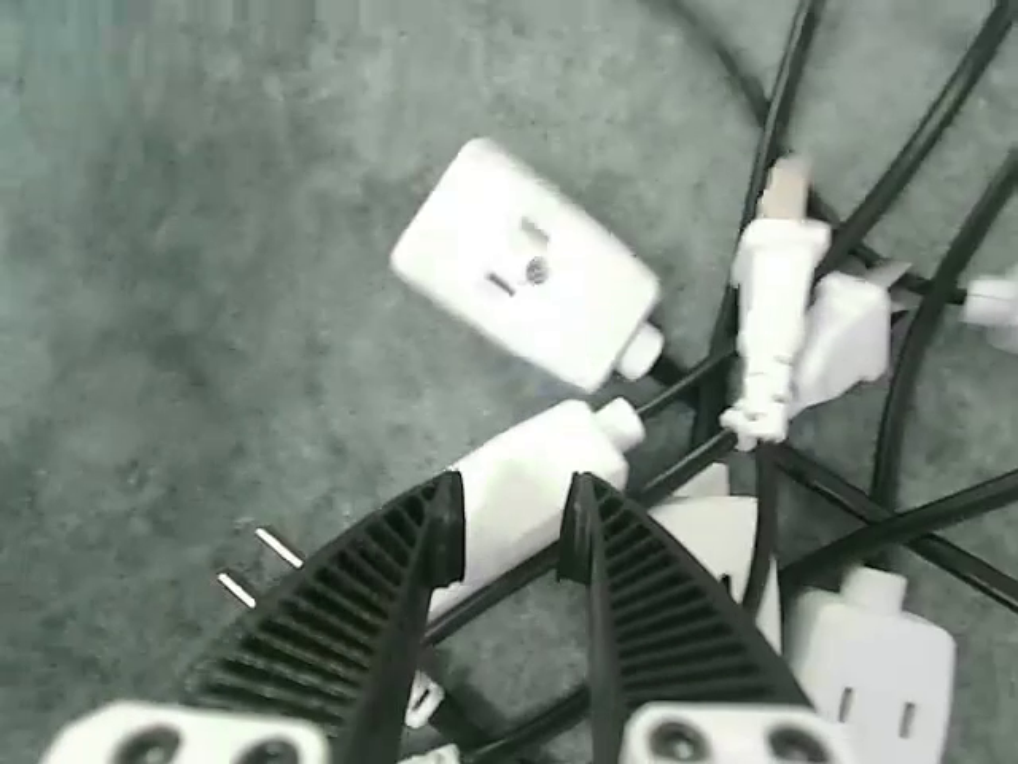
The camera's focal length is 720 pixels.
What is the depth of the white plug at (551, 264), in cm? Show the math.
Physical size ≈ 3.1 cm
Edges: (498, 342), (586, 215)
Size in pixels = sqrt((586 - 498)^2 + (342 - 215)^2) = 155 px
Distance = focal length * physical size / size in pixels = 720 * 3.1 / 155 = 14.4 cm
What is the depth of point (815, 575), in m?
0.15
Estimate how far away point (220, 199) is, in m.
0.17
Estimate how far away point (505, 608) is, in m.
0.17
